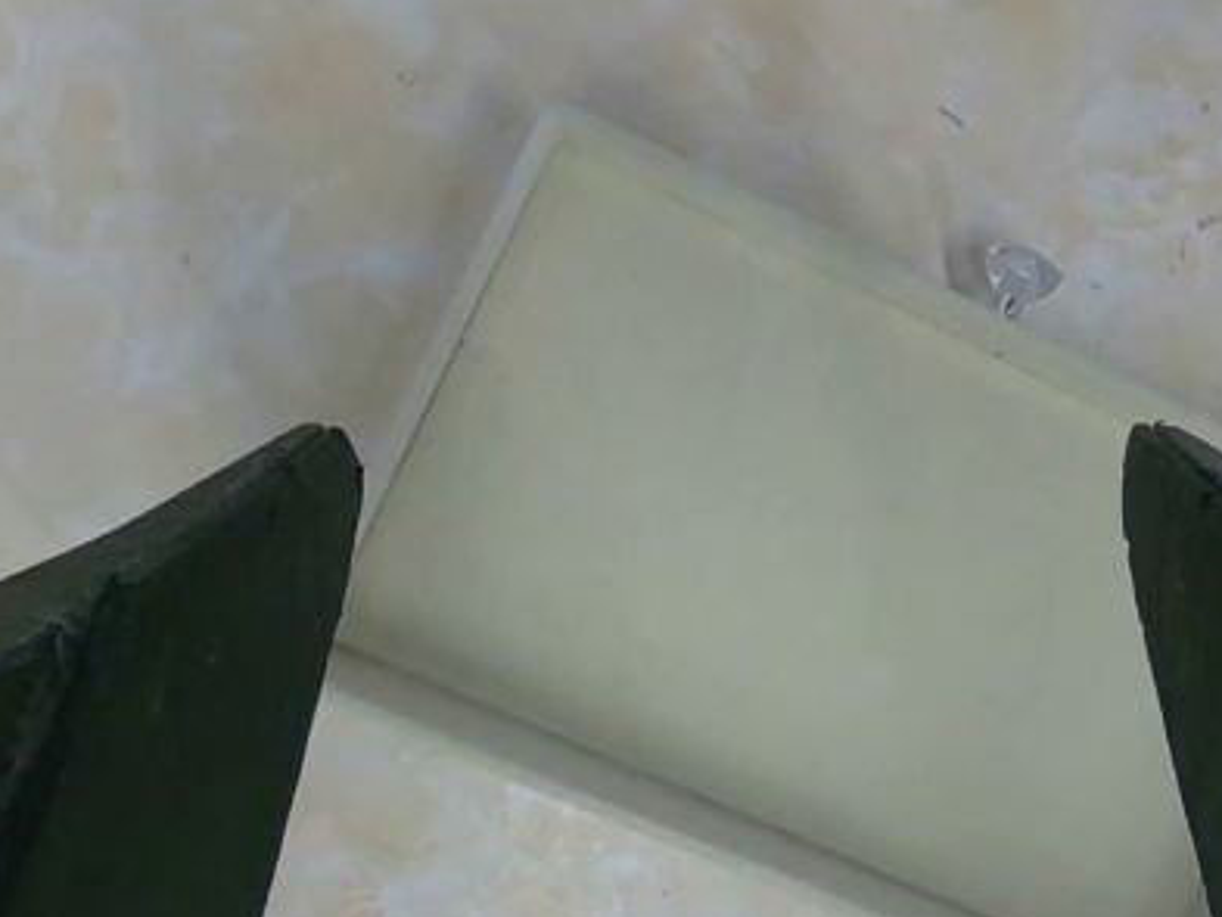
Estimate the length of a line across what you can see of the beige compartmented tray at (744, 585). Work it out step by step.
True size: about 13.9 cm
Edge pixels: (741, 858), (982, 308)
Size in the image = sqrt((982 - 741)^2 + (858 - 308)^2) = 600 px
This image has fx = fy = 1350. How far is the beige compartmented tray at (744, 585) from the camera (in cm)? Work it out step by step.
Depth = focal length * true size / size in the image = 1350 * 13.9 / 600 = 31.3 cm
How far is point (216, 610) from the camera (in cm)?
10.9
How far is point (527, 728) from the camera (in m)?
0.30
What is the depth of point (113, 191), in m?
0.29
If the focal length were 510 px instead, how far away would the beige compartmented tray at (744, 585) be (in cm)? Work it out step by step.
Depth = focal length * true size / size in the image = 510 * 13.9 / 600 = 11.8 cm
